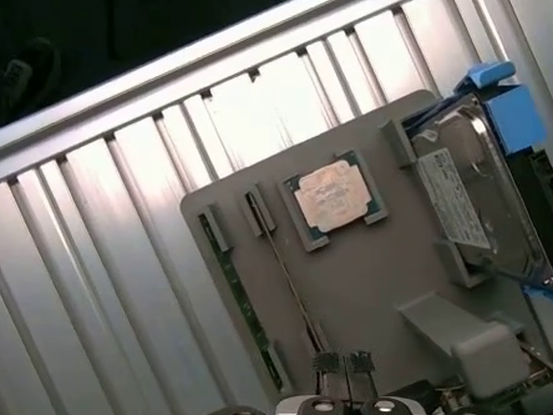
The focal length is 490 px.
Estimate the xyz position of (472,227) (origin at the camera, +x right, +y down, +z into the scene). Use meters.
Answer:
(0.115, 0.012, 0.279)

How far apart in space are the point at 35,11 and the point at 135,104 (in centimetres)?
103.1

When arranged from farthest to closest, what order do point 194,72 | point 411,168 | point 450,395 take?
1. point 194,72
2. point 411,168
3. point 450,395

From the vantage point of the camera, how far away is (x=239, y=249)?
0.367 m

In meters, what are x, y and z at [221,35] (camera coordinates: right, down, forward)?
(-0.042, -0.131, 0.377)

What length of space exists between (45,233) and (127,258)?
0.065 m

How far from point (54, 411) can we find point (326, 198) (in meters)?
0.262

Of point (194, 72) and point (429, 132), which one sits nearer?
point (429, 132)

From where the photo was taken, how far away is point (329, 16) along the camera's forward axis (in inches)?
14.78

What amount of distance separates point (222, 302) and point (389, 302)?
0.125 meters

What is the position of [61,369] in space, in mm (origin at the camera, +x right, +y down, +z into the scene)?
(-162, 123, 378)

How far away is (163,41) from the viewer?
1.179m

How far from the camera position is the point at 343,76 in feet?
1.226

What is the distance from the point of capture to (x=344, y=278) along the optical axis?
1.189ft

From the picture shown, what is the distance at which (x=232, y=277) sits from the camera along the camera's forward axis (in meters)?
0.351

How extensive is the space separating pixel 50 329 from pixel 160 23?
96.6 cm

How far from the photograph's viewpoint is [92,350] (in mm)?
379

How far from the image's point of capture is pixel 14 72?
3.800ft

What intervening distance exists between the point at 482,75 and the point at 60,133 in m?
0.308

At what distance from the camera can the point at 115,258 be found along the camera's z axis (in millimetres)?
379

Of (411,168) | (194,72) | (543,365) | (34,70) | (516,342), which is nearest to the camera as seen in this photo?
(516,342)

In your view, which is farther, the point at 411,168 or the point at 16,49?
the point at 16,49

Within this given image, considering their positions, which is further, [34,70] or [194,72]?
[34,70]
